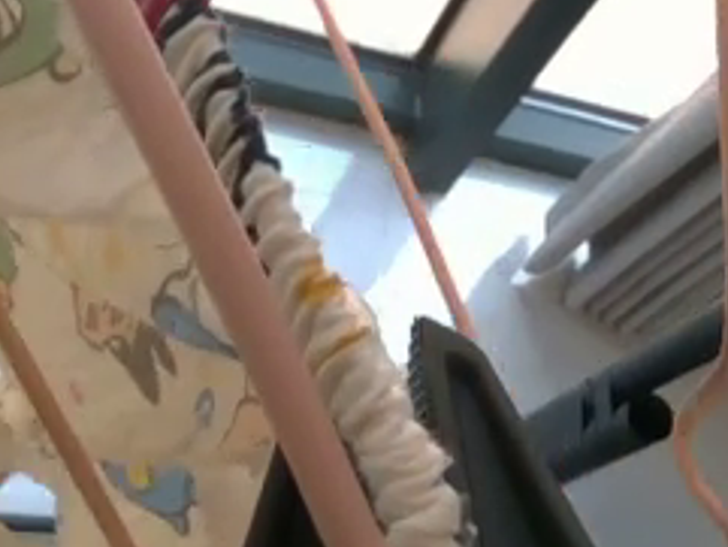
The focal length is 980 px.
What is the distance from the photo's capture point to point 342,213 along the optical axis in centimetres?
119.6

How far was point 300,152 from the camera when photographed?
3.982 ft

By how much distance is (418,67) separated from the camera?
1242 millimetres

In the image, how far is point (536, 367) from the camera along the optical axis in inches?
47.93

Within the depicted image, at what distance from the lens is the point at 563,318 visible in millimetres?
1256

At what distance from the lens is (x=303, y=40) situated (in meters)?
1.21

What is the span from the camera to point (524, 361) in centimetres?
121.4
